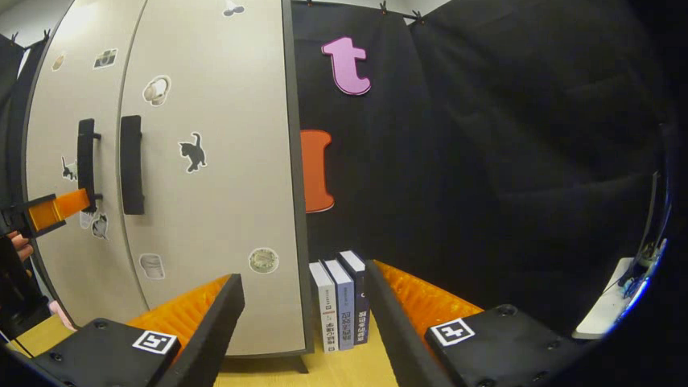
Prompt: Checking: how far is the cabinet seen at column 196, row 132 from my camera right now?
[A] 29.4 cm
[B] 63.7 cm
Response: A

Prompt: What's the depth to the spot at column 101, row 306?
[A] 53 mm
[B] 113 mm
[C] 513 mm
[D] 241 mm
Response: D

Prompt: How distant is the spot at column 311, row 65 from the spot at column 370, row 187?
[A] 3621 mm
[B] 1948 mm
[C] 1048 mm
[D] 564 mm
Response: D

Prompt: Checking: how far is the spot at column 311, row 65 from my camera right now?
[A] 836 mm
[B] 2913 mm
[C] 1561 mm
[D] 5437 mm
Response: A

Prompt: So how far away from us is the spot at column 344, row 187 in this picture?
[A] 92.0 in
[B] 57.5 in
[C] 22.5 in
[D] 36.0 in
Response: D

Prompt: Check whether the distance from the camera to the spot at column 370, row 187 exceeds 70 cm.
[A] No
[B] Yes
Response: B

